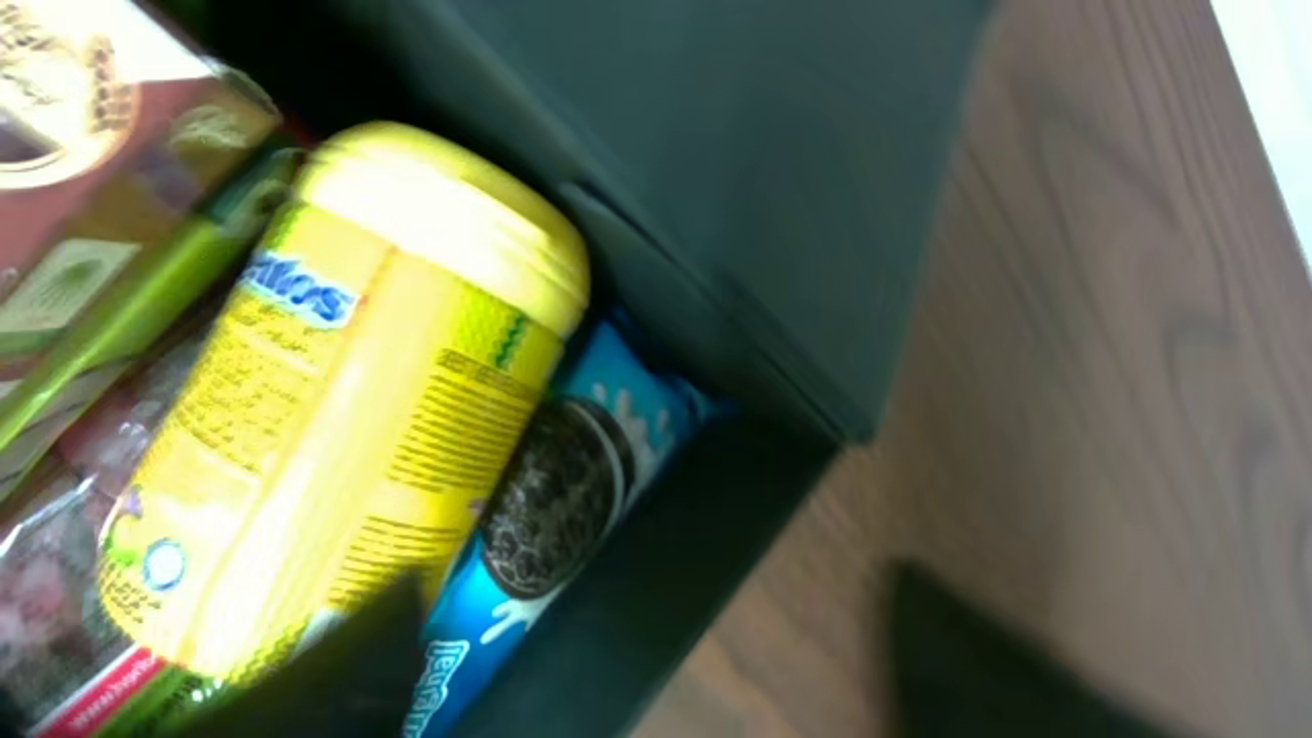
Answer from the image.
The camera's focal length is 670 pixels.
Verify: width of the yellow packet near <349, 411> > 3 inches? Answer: no
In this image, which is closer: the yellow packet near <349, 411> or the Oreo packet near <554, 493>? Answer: It looks like the yellow packet is nearer.
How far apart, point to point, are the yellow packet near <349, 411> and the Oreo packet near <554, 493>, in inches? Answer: 2.3 inches
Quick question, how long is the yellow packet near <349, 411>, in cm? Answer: I make the yellow packet near <349, 411> about 9.1 centimeters.
